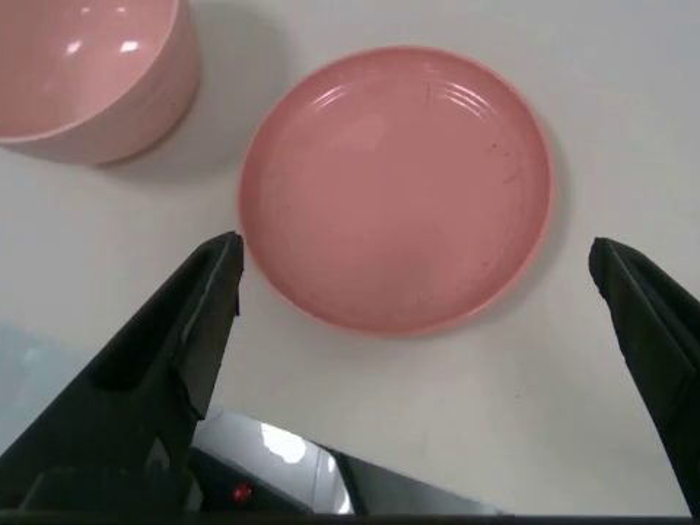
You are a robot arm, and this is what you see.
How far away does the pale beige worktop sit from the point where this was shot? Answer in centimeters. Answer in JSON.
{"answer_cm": 29.3}
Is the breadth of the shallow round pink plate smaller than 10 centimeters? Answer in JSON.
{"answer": false}
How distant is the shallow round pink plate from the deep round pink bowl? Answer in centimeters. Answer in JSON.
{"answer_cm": 24.0}
